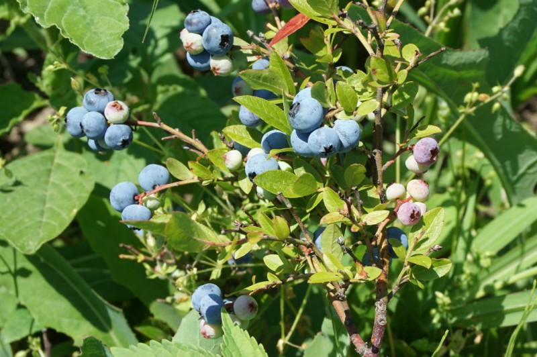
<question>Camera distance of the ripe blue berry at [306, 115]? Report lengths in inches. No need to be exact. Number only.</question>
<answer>11</answer>
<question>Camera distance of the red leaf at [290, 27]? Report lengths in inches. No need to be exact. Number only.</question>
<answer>12</answer>
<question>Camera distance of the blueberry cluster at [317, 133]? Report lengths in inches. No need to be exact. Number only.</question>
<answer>11</answer>
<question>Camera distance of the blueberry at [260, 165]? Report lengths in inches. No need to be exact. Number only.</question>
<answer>12</answer>
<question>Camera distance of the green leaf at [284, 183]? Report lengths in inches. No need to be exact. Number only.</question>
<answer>11</answer>
